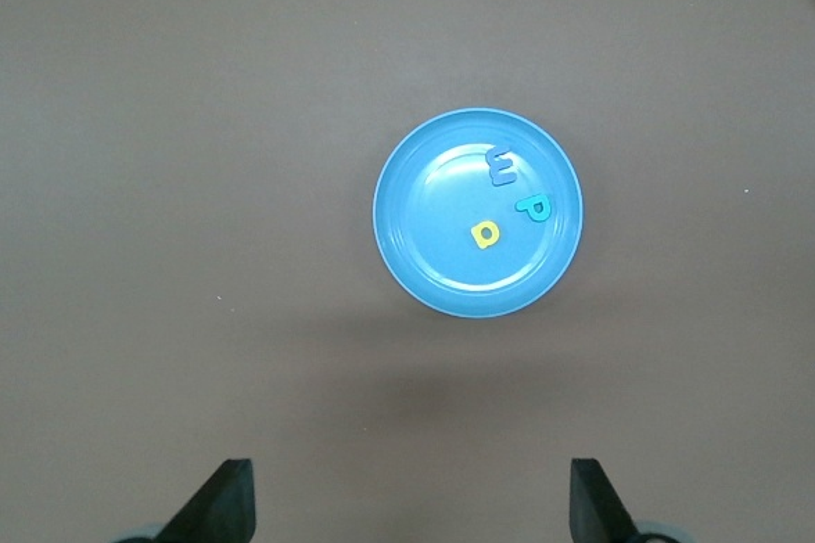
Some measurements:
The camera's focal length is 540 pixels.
**Question:** How far away from the viewer does the blue plate at (478, 196) sit, in cm? Round it.
**Answer:** I'd say 52 cm.

**Question:** how much sideways and how much vertical for the gripper to target the blue plate at (478, 196)
I need it in cm. Round it.
**Answer:** Move 4 cm right and 10 cm up to align with the blue plate at (478, 196).

